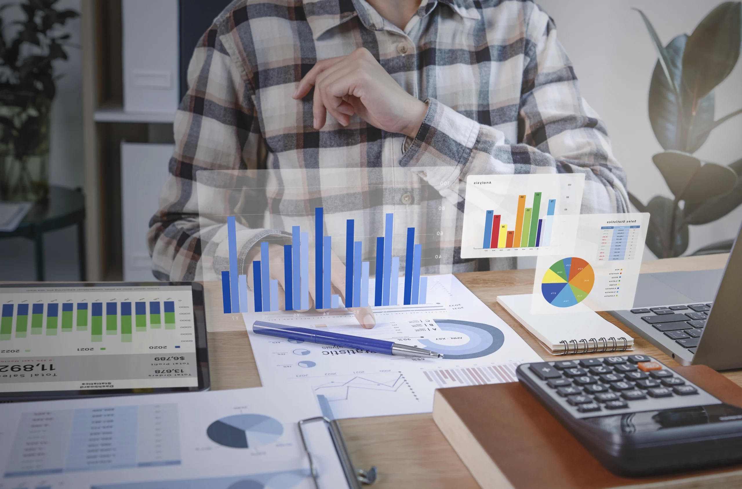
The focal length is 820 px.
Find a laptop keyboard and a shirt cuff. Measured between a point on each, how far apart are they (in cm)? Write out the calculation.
Laptop keyboard: pixel (678, 322), depth: about 67.8 cm
Shirt cuff: pixel (441, 140), depth: about 76.7 cm
Gap in the image plane: about 24.6 cm
Depth gap = 76.7 - 67.8 = 8.9 cm
Distance = sqrt(gap in the image plane^2 + depth gap^2) = sqrt(24.6^2 + 8.9^2) = 26.2 cm
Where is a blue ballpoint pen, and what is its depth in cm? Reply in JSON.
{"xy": [341, 340], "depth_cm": 62.1}
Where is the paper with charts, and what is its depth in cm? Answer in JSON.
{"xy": [395, 375], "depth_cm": 59.1}
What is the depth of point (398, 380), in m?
0.584
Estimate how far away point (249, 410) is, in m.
0.531
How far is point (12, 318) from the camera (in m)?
0.598
